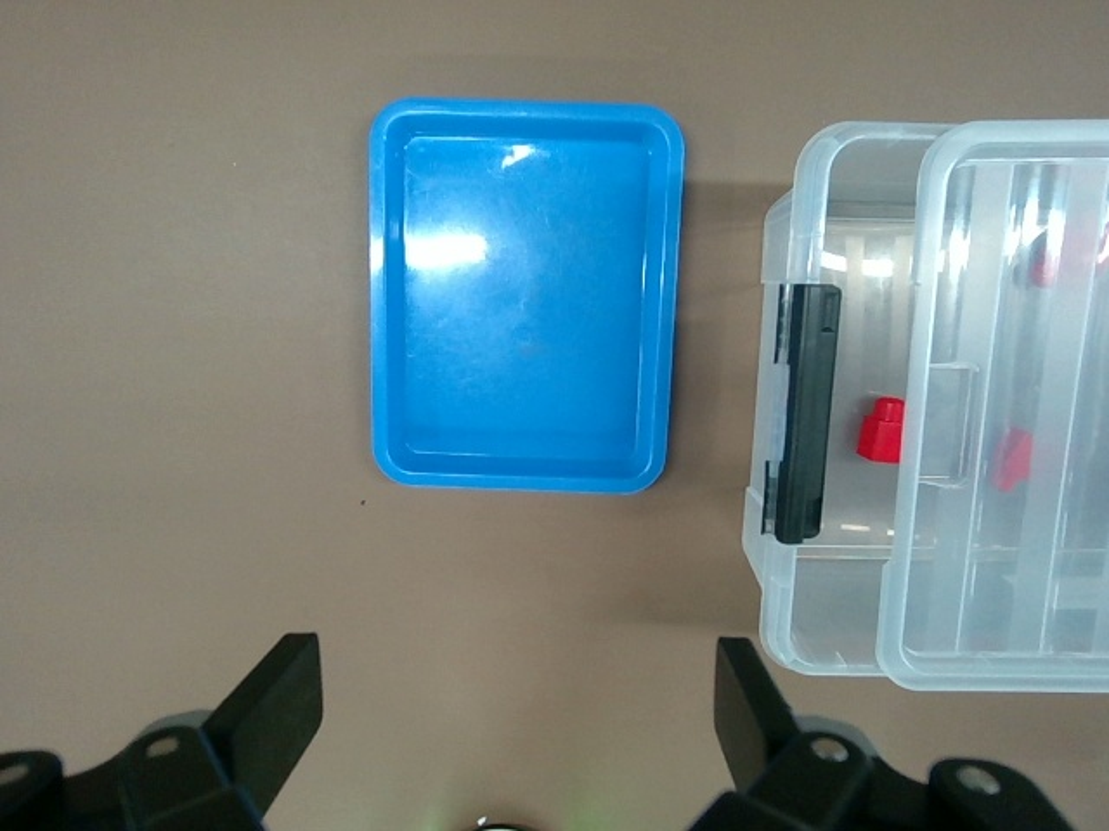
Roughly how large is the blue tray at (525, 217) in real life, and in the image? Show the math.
Real size ≈ 33.0 cm
Edge pixels: (518, 486), (528, 102)
Size in the image = √((528 − 518)² + (486 − 102)²) = 384 px
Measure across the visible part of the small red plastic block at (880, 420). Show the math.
Real size ≈ 5.8 cm
Edge pixels: (877, 460), (883, 397)
Size in the image = √((883 − 877)² + (460 − 397)²) = 63 px
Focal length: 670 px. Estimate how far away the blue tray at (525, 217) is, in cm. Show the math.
Distance from the camera = focal length × real size / size in the image = 670 × 33.0 / 384 = 57.6 cm
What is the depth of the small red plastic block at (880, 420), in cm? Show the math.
Distance from the camera = focal length × real size / size in the image = 670 × 5.8 / 63 = 61.7 cm
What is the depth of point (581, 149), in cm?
58.3
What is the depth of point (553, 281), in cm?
60.4
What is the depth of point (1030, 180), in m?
0.442
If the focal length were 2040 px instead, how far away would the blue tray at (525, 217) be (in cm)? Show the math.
Distance from the camera = focal length × real size / size in the image = 2040 × 33.0 / 384 = 175.3 cm
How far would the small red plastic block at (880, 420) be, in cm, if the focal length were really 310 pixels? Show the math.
Distance from the camera = focal length × real size / size in the image = 310 × 5.8 / 63 = 28.5 cm
